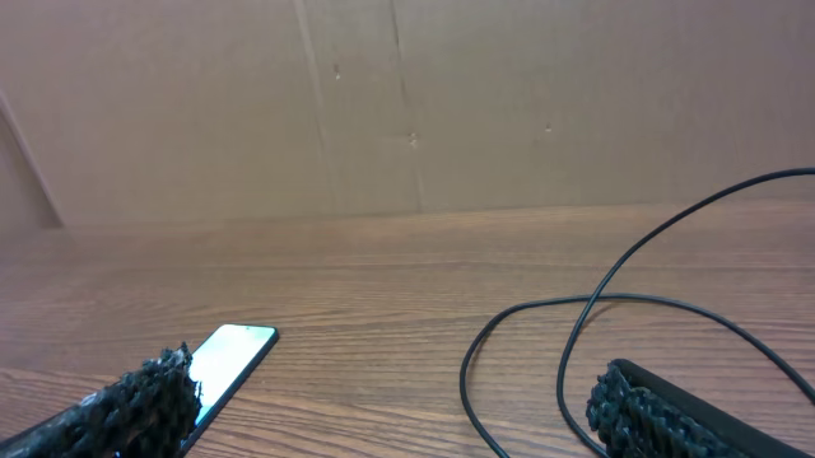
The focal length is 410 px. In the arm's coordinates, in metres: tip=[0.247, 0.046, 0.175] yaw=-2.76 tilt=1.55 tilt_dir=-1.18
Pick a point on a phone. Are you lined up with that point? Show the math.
Phone: pixel (227, 356)
Going straight down, the gripper lands: below the picture
Offset right in the picture ≈ -0.203 m
Offset up in the picture ≈ 0.231 m
Picture right, in the arm's axes = (cos(yaw), sin(yaw)) = (cos(-2.76), sin(-2.76)) = (-0.928, -0.372)
Picture up, in the arm's axes = (-sin(yaw), cos(yaw)) = (0.372, -0.928)
Move = offset right · picture right + offset up · picture up = -0.203 · (-0.928, -0.372) + 0.231 · (0.372, -0.928) = (0.274, -0.139) m
Goal = tip + move = (0.247, 0.046) + (0.274, -0.139) = (0.521, -0.093) m
Length of the move = √(0.274² + (-0.139)²) = 0.307 m
Lined up (within 0.02 m)? 0.307 ≥ 0.02, so no
